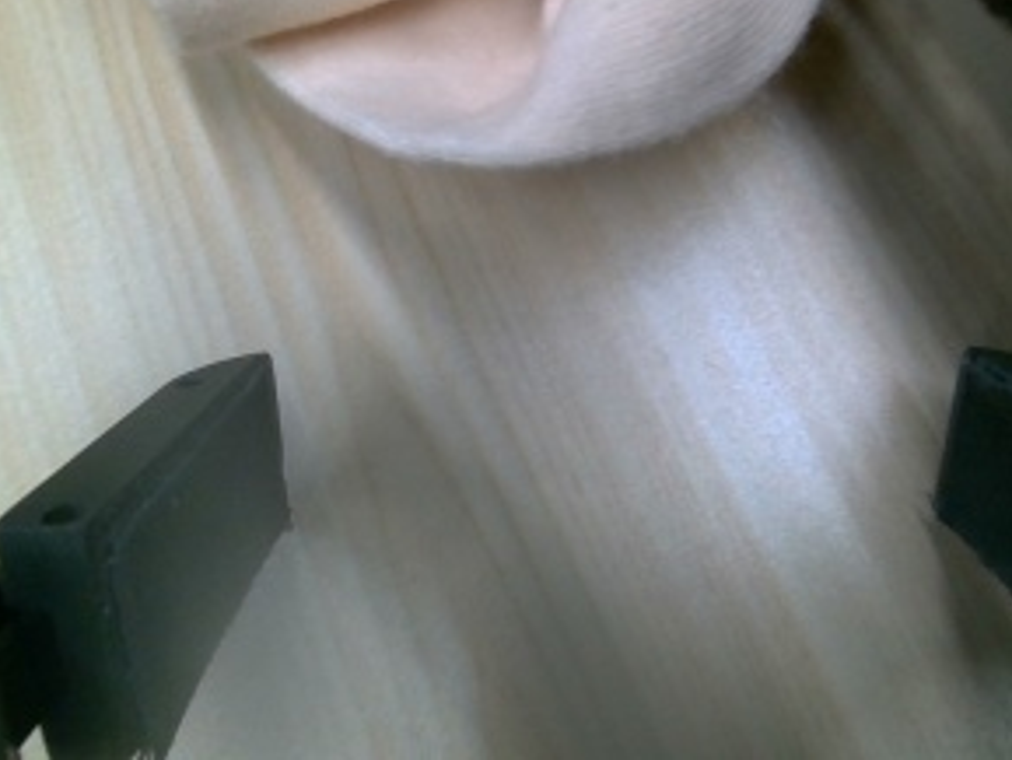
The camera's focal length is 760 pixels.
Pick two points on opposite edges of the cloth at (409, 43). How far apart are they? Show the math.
True span ~ 7.0 cm
Edges: (183, 43), (796, 43)
Span in pixels = 796 - 183 = 613 px
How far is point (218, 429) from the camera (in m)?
0.075
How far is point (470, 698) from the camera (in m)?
0.099
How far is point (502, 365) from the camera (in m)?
0.104
